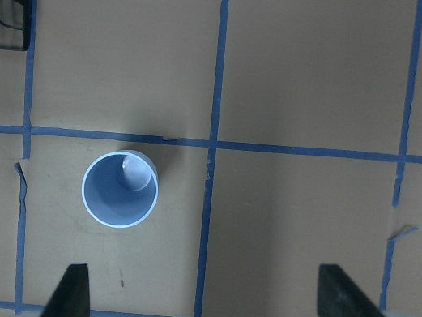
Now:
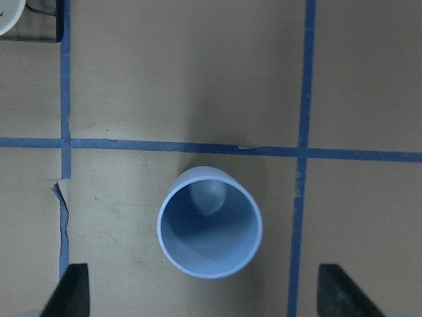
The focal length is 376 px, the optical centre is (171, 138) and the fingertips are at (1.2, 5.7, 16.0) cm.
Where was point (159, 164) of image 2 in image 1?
[100, 149]
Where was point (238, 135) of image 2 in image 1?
[163, 129]
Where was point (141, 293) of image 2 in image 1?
[82, 254]
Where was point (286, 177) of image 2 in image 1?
[199, 163]
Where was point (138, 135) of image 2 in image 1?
[84, 126]
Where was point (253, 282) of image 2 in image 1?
[172, 246]
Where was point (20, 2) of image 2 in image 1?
out of view
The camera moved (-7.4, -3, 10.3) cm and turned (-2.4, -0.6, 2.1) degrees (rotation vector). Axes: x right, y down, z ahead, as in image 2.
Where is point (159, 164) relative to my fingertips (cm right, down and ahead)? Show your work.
Same point in image 1: (100, 149)
Lens distortion: small
Corrected for the turn = (100, 149) rotated by (2.4, 0.6, -2.1) degrees = (104, 136)
Parallax in x = 104 - 159 = -55 px
Pixels from centre = 104 - 171 = -67 px
Depth = (focal length × move right - pixels from centre × move ahead) / parallax = (376 × (-7.4) - (-67) × 10.3) / (-55) = (-2782.4 - (-690.1)) / (-55) = -2092.3 / (-55) = 38.0 cm
Right of the camera = (x - centre x) × depth / focal length = (159 - 171) × 38.0 / 376 = -1.2 cm
Down from the camera = (y - centre y) × depth / focal length = (164 - 138) × 38.0 / 376 = 2.6 cm
Offset = (right, down, depth) - fingertips = (-1.2, 2.6, 38.0) - (1.2, 5.7, 16.0) = (-2.4, -3.1, 22.0) cm
Is that point where the fingertips would close? no
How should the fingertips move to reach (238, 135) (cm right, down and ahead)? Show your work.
Same point in image 1: (163, 129)
Lens distortion: small
Corrected for the turn = (163, 129) rotated by (2.4, 0.6, -2.1) degrees = (166, 113)
Parallax in x = 166 - 238 = -72 px
Pixels from centre = 166 - 171 = -5 px
Depth = (focal length × move right - pixels from centre × move ahead) / parallax = (376 × (-7.4) - (-5) × 10.3) / (-72) = (-2782.4 - (-51.5)) / (-72) = -2730.9 / (-72) = 37.9 cm
Right of the camera = (x - centre x) × depth / focal length = (238 - 171) × 37.9 / 376 = 6.8 cm
Down from the camera = (y - centre y) × depth / focal length = (135 - 138) × 37.9 / 376 = -0.3 cm
Offset = (right, down, depth) - fingertips = (6.8, -0.3, 37.9) - (1.2, 5.7, 16.0) = (5.6, -6.0, 21.9) cm
Is that point where the fingertips would close? no
